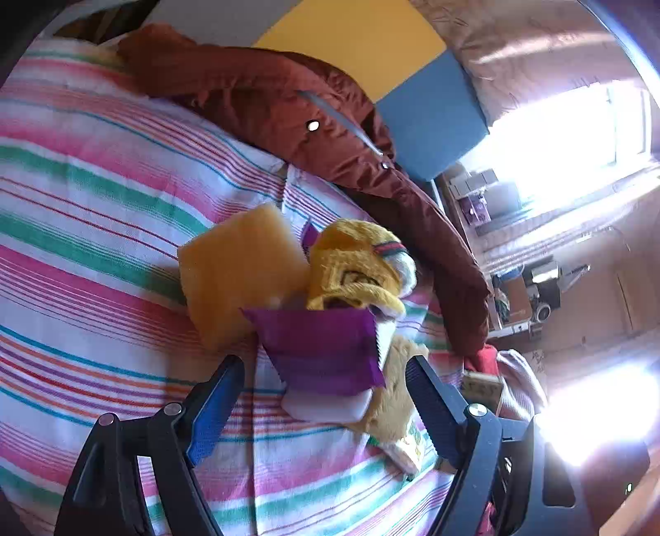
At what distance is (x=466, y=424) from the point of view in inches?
2.56

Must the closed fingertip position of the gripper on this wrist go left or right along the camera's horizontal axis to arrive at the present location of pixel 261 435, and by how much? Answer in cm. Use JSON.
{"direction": "left", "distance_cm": 3.7}

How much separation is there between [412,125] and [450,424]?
2.731ft

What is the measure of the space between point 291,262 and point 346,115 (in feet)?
0.603

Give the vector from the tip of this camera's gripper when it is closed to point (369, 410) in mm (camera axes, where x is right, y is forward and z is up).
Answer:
(30, 20, -45)

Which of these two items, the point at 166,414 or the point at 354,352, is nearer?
the point at 166,414

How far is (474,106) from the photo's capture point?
578mm

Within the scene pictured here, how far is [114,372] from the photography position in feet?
0.286

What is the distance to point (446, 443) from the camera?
0.222 feet

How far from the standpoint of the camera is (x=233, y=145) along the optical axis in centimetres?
17.8

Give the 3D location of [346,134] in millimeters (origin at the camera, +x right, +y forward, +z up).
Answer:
(22, 216, 150)

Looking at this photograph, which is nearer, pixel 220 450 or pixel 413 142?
pixel 220 450

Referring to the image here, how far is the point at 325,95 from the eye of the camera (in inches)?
6.82

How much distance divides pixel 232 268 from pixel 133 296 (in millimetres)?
58

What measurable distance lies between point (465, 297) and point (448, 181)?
2.932 feet

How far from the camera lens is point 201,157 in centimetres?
15.7

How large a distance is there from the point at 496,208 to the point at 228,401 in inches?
66.63

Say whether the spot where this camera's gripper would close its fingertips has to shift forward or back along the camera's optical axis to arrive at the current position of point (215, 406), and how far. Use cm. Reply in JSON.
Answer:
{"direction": "back", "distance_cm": 4.8}

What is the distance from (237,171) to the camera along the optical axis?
0.604ft

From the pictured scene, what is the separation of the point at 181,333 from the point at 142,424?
0.068 m

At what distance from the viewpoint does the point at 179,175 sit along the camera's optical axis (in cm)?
14.1

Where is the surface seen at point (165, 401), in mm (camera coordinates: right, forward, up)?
(-85, 106, -61)

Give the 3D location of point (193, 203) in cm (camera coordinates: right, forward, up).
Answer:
(-8.8, 14.8, 5.7)

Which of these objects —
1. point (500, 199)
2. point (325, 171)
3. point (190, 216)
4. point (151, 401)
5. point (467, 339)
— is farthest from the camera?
point (500, 199)

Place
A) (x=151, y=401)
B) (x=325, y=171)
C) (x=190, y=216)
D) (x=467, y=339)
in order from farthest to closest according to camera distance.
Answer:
(x=467, y=339) → (x=325, y=171) → (x=190, y=216) → (x=151, y=401)

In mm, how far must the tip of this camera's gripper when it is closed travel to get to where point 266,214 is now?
81

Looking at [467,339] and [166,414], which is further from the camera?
[467,339]
